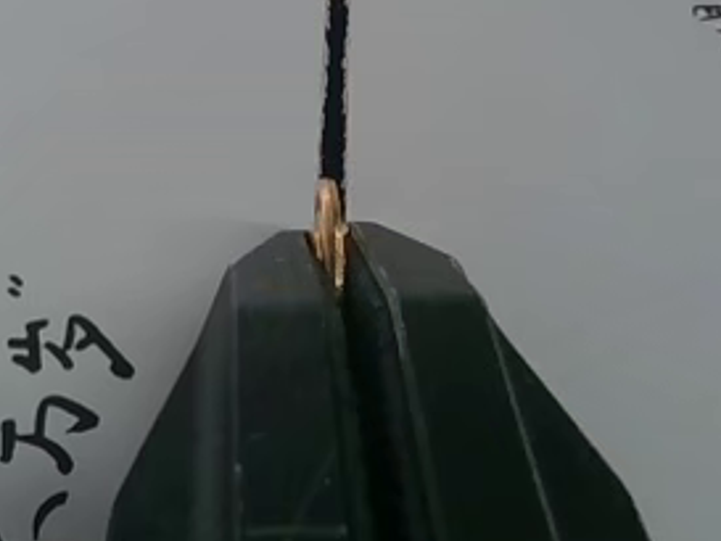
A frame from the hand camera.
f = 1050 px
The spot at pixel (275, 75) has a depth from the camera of 12.8 cm.
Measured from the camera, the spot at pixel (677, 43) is 13.0 cm away.
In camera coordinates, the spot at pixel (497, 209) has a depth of 11.4 cm.
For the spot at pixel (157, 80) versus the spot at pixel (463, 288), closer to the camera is the spot at pixel (463, 288).
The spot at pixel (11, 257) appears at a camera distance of 11.1 cm.
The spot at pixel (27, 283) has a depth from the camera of 10.8 cm.
